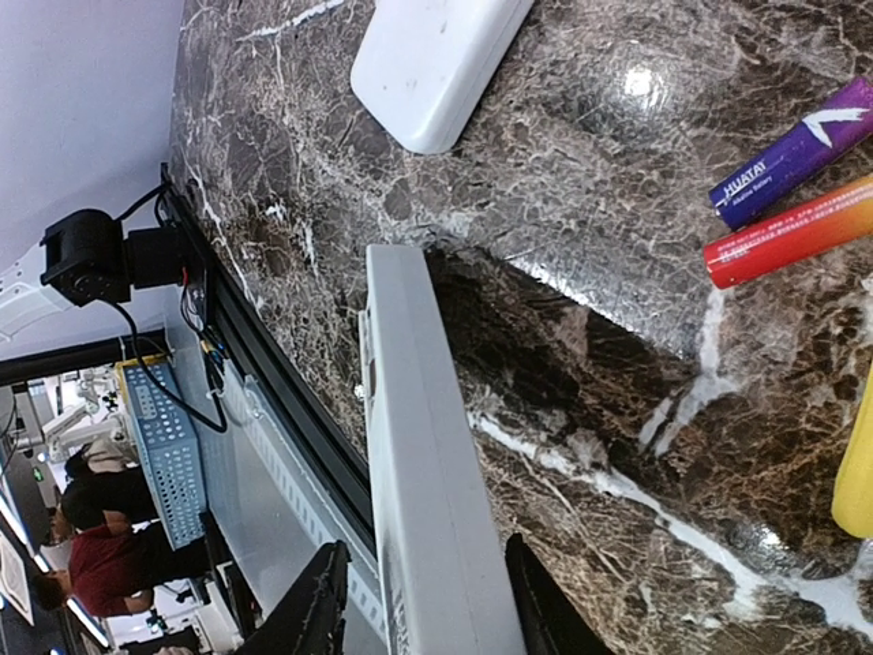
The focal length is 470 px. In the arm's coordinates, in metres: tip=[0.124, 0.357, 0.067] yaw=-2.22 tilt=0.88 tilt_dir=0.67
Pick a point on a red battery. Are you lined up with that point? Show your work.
Red battery: pixel (791, 229)
Spot straight below the gripper: (573, 470)
Error right in the picture ~ 0.050 m
Error up in the picture ~ 0.074 m
Picture right, in the arm's axes = (cos(yaw), sin(yaw)) = (cos(-2.22), sin(-2.22)) = (-0.605, -0.797)
Picture up, in the arm's axes = (-sin(yaw), cos(yaw)) = (0.797, -0.605)
Move = error right * picture right + error up * picture up = 0.050 * (-0.605, -0.797) + 0.074 * (0.797, -0.605) = (0.029, -0.085) m
New position = tip + move = (0.124, 0.357) + (0.029, -0.085) = (0.153, 0.272) m
Length of the move = sqrt(0.029**2 + (-0.085)**2) = 0.090 m
Lined up (within 0.02 m)? 0.090 >= 0.02, so no
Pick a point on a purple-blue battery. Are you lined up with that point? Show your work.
Purple-blue battery: pixel (798, 153)
Spot straight below the gripper: (573, 470)
Error right in the picture ~ 0.051 m
Error up in the picture ~ 0.089 m
Picture right, in the arm's axes = (cos(yaw), sin(yaw)) = (cos(-2.22), sin(-2.22)) = (-0.605, -0.797)
Picture up, in the arm's axes = (-sin(yaw), cos(yaw)) = (0.797, -0.605)
Move = error right * picture right + error up * picture up = 0.051 * (-0.605, -0.797) + 0.089 * (0.797, -0.605) = (0.040, -0.094) m
New position = tip + move = (0.124, 0.357) + (0.040, -0.094) = (0.164, 0.263) m
Length of the move = sqrt(0.040**2 + (-0.094)**2) = 0.102 m
Lined up (within 0.02 m)? 0.102 >= 0.02, so no
